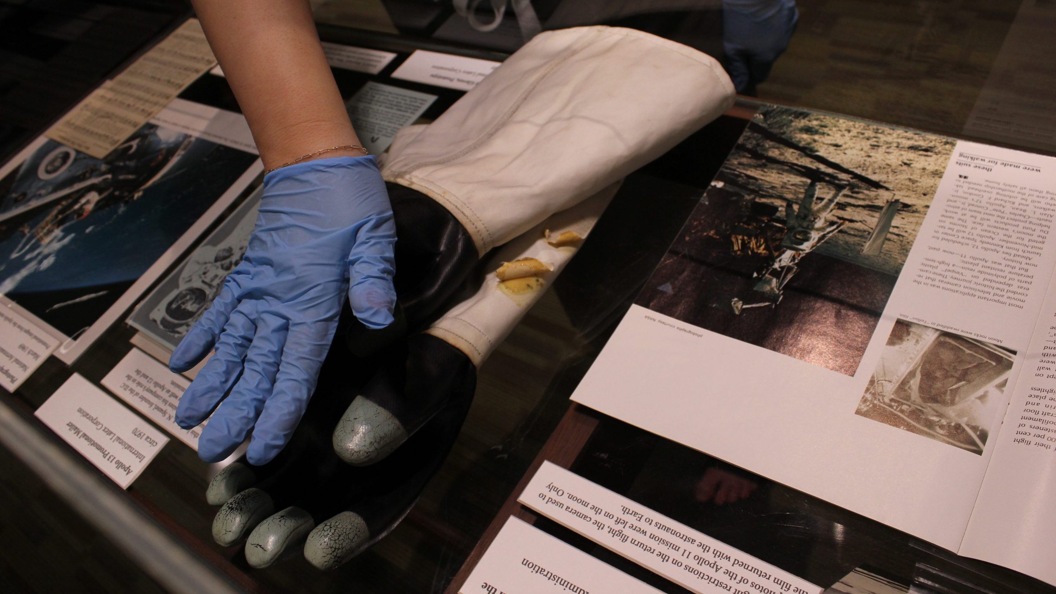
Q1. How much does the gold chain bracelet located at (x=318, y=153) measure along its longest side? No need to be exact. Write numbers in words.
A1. Sixty-four millimetres

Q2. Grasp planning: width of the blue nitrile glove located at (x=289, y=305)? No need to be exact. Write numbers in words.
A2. Ninety millimetres

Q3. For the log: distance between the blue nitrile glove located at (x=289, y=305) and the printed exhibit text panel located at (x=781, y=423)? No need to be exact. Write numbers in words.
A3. Two hundred seventy millimetres

